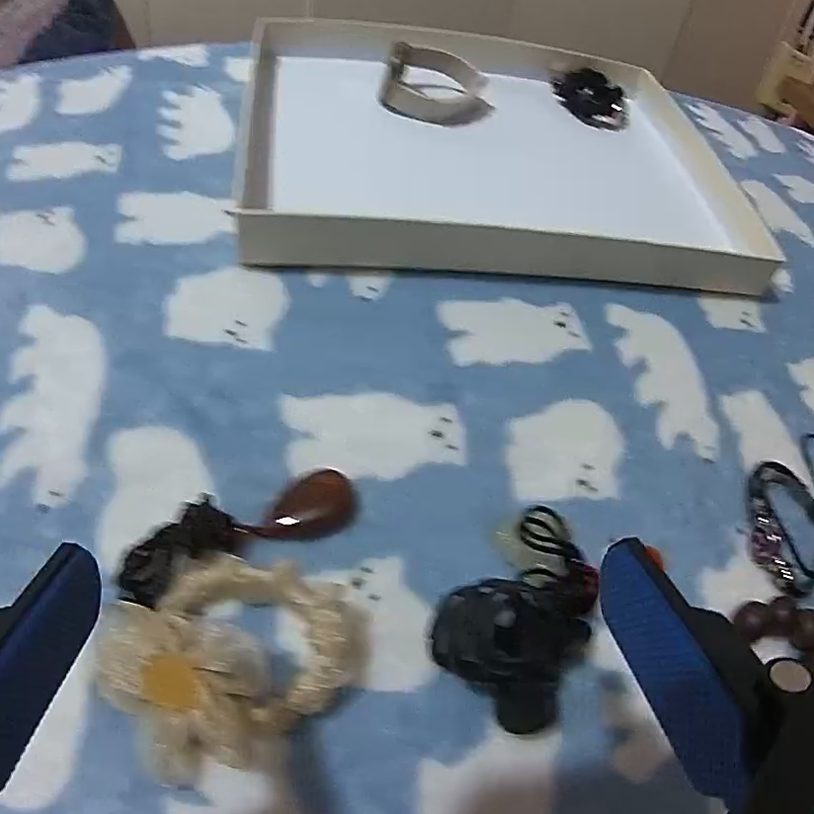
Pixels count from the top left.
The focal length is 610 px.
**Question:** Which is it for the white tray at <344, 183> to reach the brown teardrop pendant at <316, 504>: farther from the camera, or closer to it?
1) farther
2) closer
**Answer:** 2)

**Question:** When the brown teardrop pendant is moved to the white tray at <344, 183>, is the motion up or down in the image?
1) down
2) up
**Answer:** 2)

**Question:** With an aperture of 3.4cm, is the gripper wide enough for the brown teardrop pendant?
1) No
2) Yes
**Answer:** 2)

